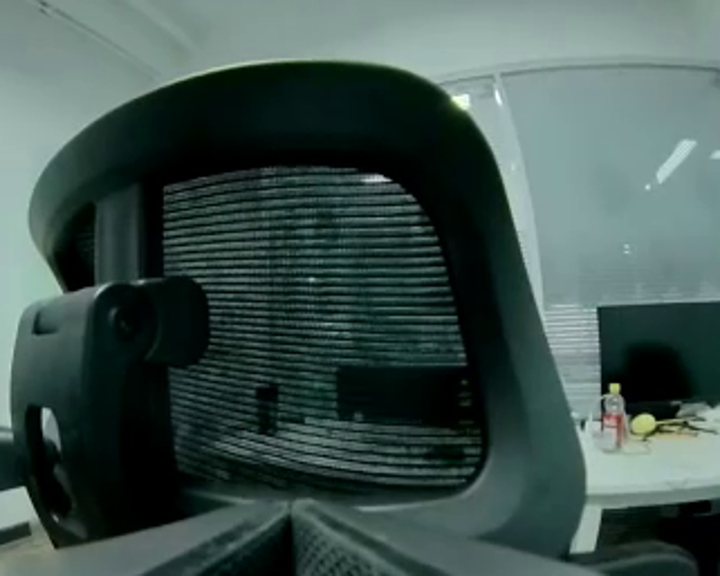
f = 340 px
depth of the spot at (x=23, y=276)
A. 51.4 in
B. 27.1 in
A. 51.4 in
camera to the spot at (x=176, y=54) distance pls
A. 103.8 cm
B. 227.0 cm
B. 227.0 cm
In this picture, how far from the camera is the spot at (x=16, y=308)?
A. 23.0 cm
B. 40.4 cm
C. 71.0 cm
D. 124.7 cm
D. 124.7 cm
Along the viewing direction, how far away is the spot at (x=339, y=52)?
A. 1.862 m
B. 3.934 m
A. 1.862 m
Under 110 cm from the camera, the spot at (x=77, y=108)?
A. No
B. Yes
A. No
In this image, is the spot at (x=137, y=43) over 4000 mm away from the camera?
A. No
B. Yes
A. No
